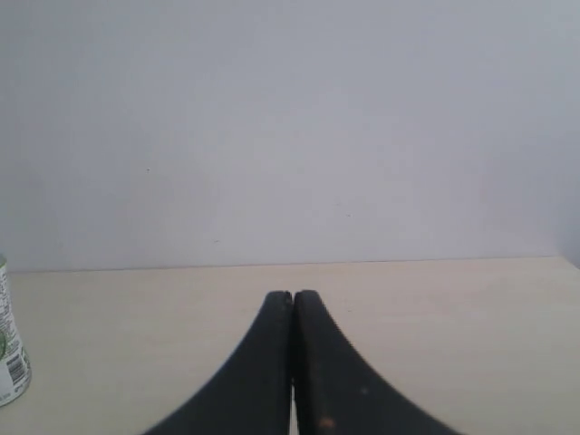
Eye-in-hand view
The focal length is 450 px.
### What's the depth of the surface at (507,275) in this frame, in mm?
Looks like 679 mm.

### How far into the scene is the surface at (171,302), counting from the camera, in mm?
It's roughly 623 mm from the lens.

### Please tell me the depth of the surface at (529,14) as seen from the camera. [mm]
The camera is 594 mm from the surface at (529,14).

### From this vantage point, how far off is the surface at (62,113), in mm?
It's roughly 638 mm from the lens.

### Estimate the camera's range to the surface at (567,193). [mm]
690 mm.

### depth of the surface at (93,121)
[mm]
I'd say 643 mm.

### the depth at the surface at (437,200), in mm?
Somewhere near 692 mm.

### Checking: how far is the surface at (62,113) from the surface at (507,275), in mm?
Just about 691 mm.

